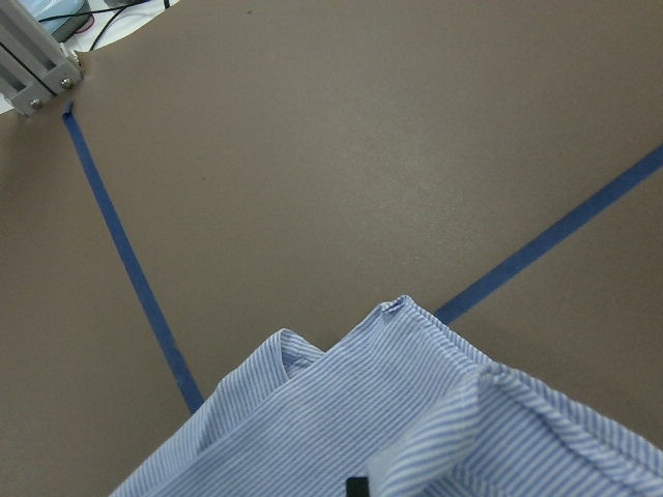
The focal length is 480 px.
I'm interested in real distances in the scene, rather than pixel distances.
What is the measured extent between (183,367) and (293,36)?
0.892ft

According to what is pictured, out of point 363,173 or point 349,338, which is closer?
point 349,338

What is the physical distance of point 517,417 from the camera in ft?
0.678

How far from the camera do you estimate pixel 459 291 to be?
258 millimetres

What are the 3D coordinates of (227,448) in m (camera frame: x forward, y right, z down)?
(0.228, -0.050, 0.096)

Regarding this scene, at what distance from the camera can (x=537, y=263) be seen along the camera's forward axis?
25.2 cm

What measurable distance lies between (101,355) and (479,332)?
229 mm

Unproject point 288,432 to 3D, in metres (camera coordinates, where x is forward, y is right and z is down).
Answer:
(0.228, -0.021, 0.088)

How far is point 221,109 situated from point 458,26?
0.188 metres

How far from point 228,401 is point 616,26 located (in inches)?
13.08

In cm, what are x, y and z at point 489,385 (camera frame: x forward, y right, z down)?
(21.1, 6.9, 6.1)

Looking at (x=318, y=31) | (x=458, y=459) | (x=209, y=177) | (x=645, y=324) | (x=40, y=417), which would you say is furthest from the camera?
(x=318, y=31)

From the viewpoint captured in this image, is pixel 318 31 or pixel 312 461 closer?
pixel 312 461

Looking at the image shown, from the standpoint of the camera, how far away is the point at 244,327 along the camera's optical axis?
283mm

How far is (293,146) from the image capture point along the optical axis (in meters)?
0.338

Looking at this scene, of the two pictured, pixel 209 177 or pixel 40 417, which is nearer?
pixel 40 417

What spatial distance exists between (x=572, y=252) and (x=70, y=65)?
43.2cm

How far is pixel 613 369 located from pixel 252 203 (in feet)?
0.749

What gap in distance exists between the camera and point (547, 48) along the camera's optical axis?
317 millimetres

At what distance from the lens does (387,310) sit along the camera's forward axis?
25.7 cm

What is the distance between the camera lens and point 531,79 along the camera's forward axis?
12.16 inches

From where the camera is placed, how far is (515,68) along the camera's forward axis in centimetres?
31.6

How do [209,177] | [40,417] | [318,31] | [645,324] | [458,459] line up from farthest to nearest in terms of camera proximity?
[318,31], [209,177], [40,417], [645,324], [458,459]
